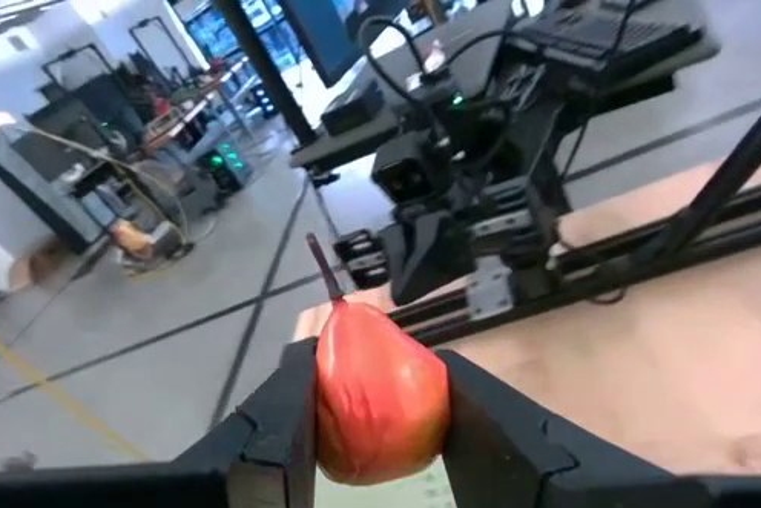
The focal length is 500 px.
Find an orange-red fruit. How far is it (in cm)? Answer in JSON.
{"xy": [373, 407], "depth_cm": 8.7}
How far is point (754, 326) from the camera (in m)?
0.45
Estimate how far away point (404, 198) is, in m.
0.43
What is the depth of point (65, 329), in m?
4.61
